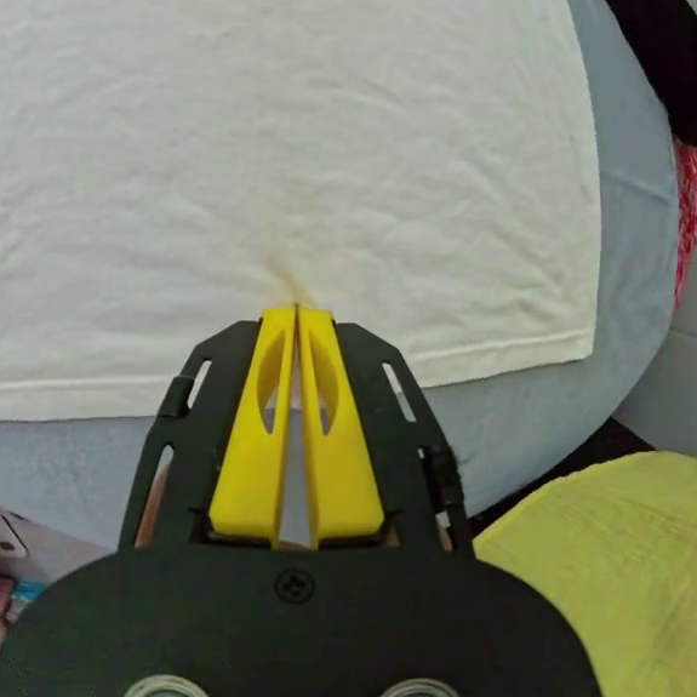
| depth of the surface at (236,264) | 0.173 m |
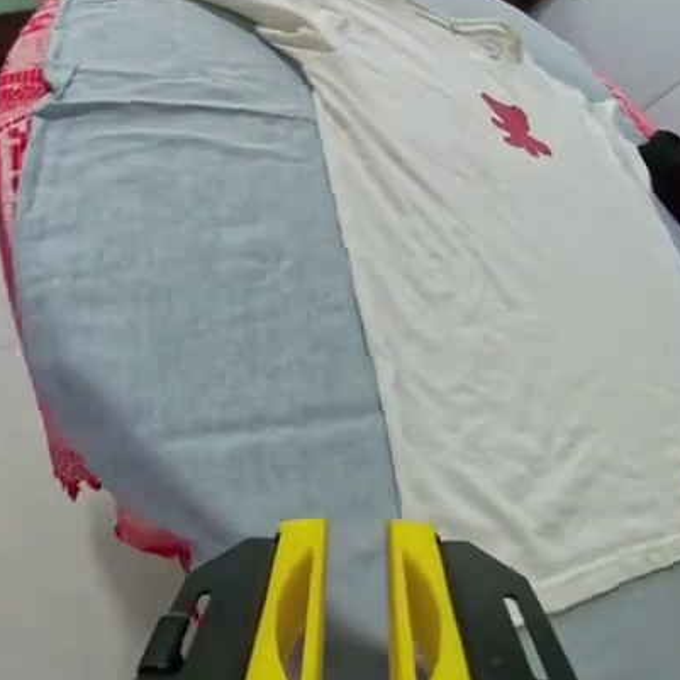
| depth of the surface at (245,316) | 0.305 m |
